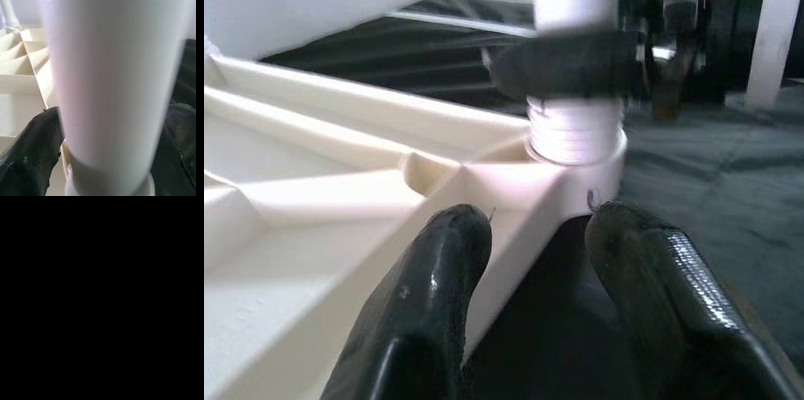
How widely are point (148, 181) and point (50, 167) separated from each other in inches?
1.77

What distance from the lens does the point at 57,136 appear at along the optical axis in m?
0.074

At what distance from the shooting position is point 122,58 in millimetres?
60

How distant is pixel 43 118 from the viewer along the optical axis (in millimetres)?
75

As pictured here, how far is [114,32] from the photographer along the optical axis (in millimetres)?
56

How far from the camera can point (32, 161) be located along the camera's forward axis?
0.062m

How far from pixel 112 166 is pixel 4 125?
0.202 m

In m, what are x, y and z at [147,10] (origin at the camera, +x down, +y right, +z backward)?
(-0.033, 0.019, -0.061)

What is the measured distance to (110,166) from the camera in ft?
0.201

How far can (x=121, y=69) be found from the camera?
6.1 centimetres

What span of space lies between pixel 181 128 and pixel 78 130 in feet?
0.154

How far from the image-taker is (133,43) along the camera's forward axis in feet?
0.198

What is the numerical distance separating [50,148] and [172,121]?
2.26 inches

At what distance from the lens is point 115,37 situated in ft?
0.186

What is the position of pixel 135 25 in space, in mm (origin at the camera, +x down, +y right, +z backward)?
(-26, 13, -59)

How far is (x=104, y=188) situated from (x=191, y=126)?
4.5 centimetres

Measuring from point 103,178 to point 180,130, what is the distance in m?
0.041

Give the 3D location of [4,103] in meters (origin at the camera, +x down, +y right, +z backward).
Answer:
(0.009, -0.141, -0.253)
